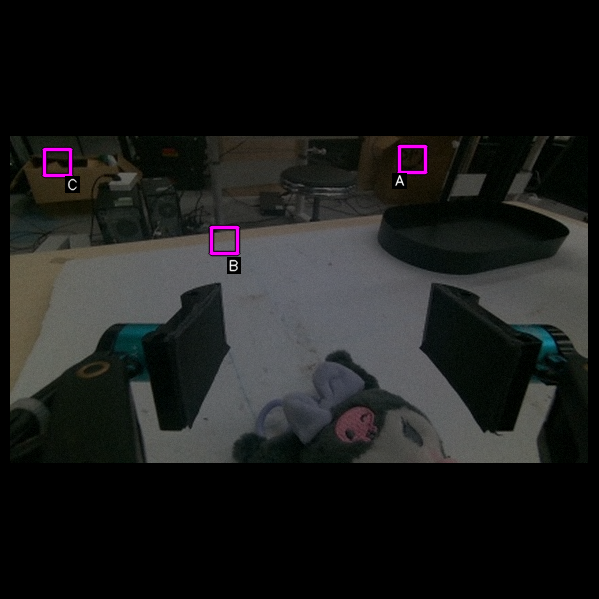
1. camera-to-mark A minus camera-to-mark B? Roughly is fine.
200 cm.
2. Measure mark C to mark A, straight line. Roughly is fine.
255 cm.
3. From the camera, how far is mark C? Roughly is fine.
189 cm.
